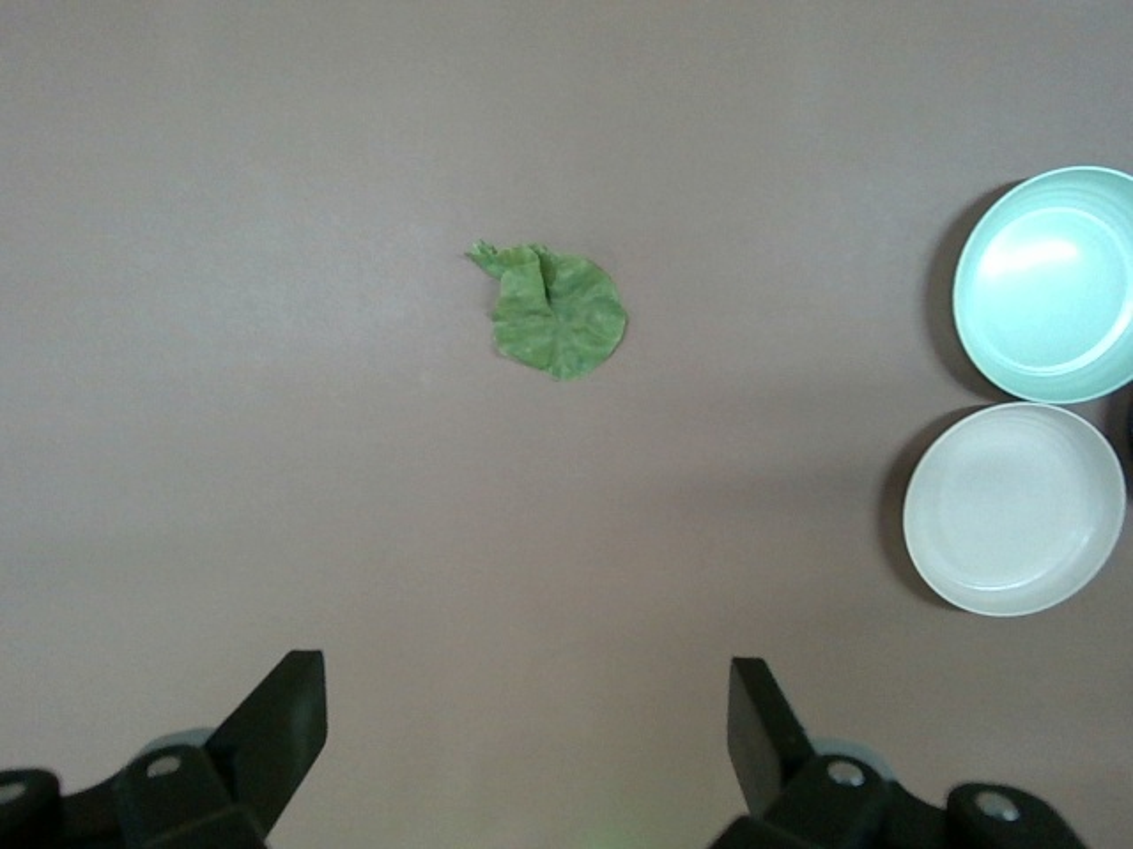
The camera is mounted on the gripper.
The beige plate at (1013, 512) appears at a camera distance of 62.5 centimetres.
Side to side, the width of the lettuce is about 11.2 centimetres.
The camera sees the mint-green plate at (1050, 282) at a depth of 59.6 centimetres.
